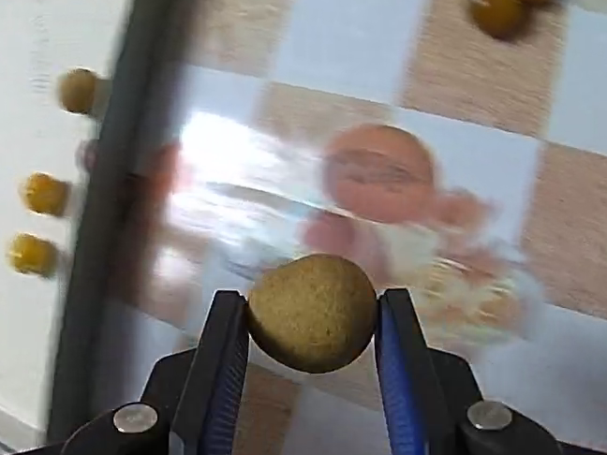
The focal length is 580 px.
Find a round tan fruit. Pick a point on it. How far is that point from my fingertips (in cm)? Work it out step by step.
Where the fingertips would meet: at (313, 323), depth: about 12.9 cm
Round tan fruit: at (314, 315), depth: about 10.9 cm
Forward = object depth - fingertip depth = 10.9 - 12.9 = -2.0 cm
Right of the fingertips: about 0.0 cm
Down from the fingertips: about -0.8 cm
Distance = sqrt(forward^2 + right^2 + down^2) = sqrt((-2.0)^2 + 0.0^2 + (-0.8)^2) = 2.2 cm
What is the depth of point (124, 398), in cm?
26.6
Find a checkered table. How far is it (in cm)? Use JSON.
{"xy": [603, 199], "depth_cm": 20.9}
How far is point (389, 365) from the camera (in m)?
0.102
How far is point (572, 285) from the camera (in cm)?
20.6
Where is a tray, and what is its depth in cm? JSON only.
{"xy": [125, 105], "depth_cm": 28.1}
